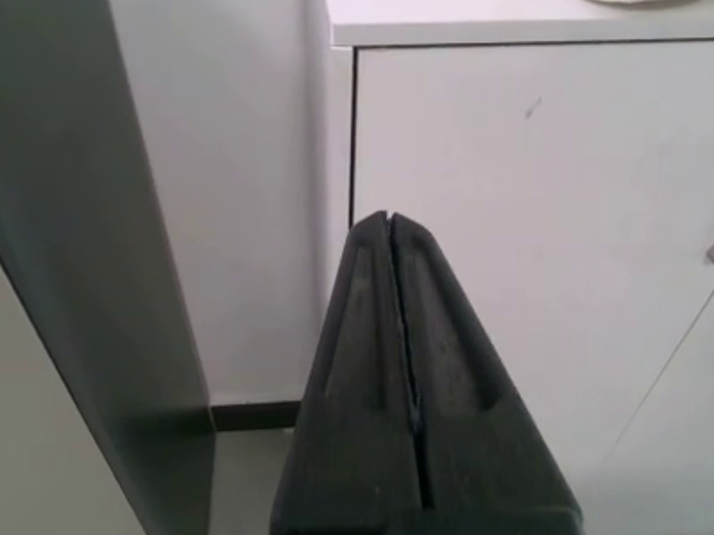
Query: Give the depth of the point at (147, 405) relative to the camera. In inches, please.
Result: The depth is 16.3 in.
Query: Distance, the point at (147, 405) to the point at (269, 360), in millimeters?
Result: Around 222 mm.
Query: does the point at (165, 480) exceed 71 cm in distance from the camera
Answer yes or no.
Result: no
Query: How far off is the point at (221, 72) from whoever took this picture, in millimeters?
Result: 397 mm from the camera.
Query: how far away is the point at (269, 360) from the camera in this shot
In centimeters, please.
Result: Maybe 62.8 cm.
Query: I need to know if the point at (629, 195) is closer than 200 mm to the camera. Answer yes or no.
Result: no
